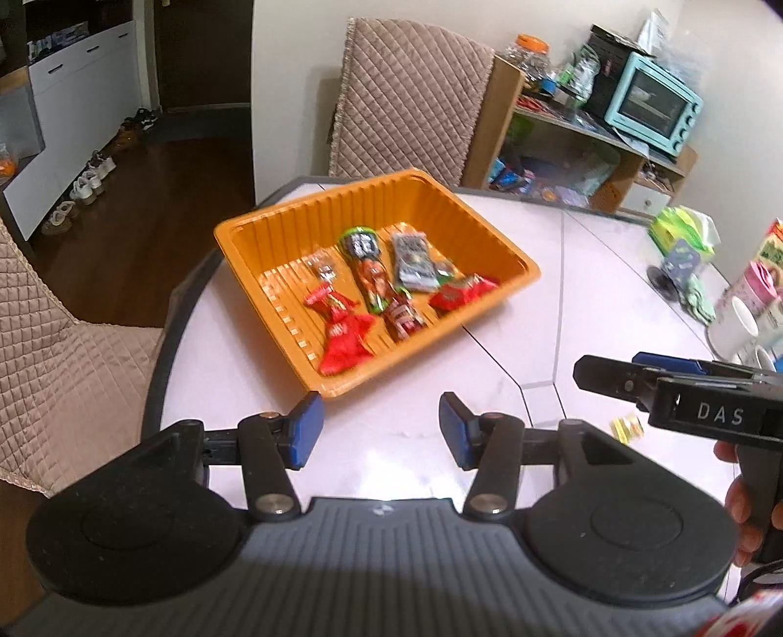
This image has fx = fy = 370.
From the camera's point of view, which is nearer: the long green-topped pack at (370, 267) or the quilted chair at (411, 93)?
The long green-topped pack is closer.

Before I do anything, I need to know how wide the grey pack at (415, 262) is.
Probably around 44 mm.

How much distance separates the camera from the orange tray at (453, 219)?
Somewhere near 425 mm.

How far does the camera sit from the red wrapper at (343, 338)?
Somewhere near 316 mm.

